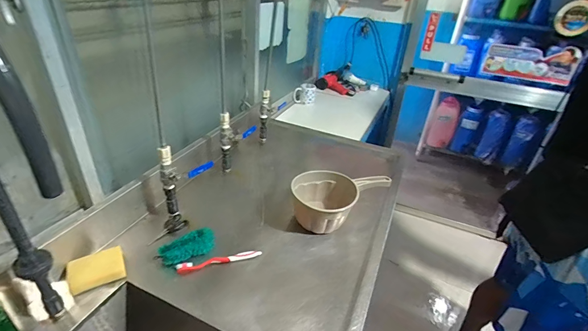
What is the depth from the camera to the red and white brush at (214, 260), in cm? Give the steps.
Opposite edges: (176, 269), (260, 251)
Real size across the view ≈ 19.8 cm
Size in the image = √((260 - 176)² + (269 - 251)²) = 86 px
Focal length ≈ 320 px
Depth = focal length · real size / size in the image = 320 · 19.8 / 86 = 73.7 cm
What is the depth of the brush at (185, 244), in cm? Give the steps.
Opposite edges: (156, 257), (215, 236)
Real size across the view ≈ 14.5 cm
Size in the image = √((215 - 156)² + (257 - 236)²) = 63 px
Depth = focal length · real size / size in the image = 320 · 14.5 / 63 = 73.7 cm
